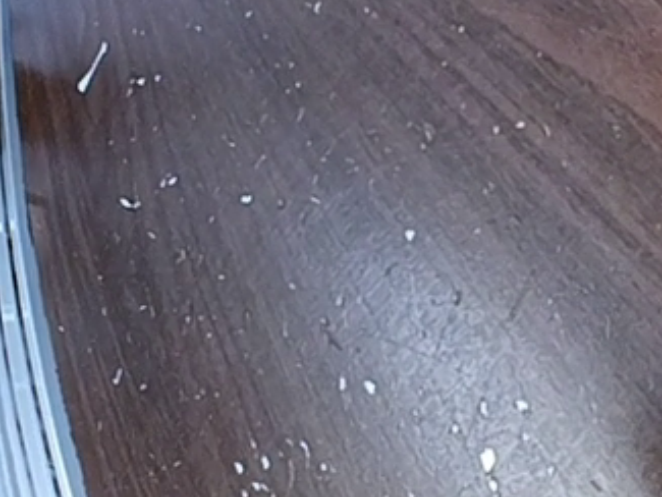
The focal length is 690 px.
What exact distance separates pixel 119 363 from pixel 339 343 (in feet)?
0.405

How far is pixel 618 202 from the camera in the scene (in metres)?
0.140

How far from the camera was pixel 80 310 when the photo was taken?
30.8 cm

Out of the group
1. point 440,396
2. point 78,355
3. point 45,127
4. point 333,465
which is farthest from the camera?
point 45,127

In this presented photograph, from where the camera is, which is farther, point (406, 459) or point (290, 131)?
point (290, 131)

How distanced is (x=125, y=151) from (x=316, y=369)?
0.158 m

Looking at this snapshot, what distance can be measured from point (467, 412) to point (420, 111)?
0.264ft

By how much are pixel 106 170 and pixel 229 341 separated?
13.0 centimetres

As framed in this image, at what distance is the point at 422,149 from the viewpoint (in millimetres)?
182

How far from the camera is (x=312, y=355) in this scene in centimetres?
19.8

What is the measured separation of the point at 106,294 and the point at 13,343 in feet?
0.379

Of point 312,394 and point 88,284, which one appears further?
point 88,284

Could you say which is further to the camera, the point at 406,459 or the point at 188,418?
the point at 188,418

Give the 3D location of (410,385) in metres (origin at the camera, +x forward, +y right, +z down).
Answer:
(0.172, 0.020, 0.035)

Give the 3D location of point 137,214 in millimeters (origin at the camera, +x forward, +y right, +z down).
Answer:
(282, -81, -13)

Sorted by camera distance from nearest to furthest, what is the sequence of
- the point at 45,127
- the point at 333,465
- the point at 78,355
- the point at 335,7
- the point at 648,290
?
1. the point at 648,290
2. the point at 333,465
3. the point at 335,7
4. the point at 78,355
5. the point at 45,127

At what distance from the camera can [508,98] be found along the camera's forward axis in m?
0.164

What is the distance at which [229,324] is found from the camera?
8.93 inches

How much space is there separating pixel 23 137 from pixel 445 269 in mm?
336

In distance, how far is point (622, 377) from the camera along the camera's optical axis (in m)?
0.134

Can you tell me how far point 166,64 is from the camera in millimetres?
290

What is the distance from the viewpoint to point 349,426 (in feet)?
0.603

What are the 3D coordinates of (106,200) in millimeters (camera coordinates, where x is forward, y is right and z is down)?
(306, -102, -21)
